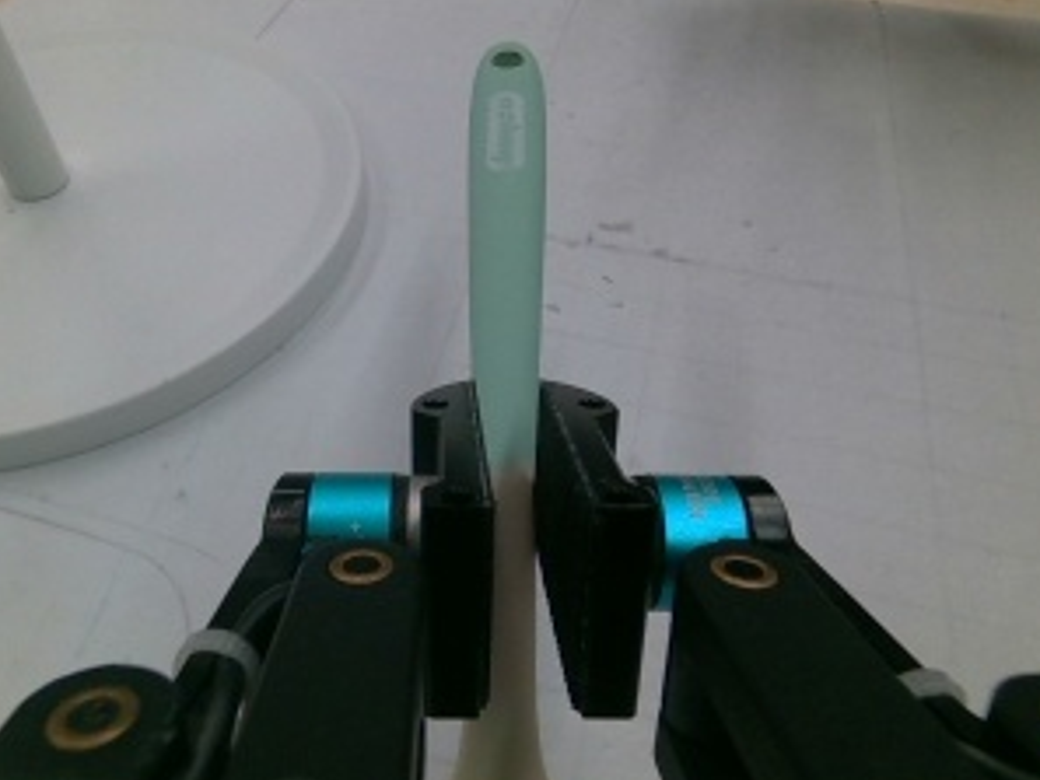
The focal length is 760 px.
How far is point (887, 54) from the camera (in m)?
0.307
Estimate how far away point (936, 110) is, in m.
0.281
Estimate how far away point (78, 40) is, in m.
0.304
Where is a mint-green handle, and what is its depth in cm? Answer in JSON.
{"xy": [509, 106], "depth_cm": 12.9}
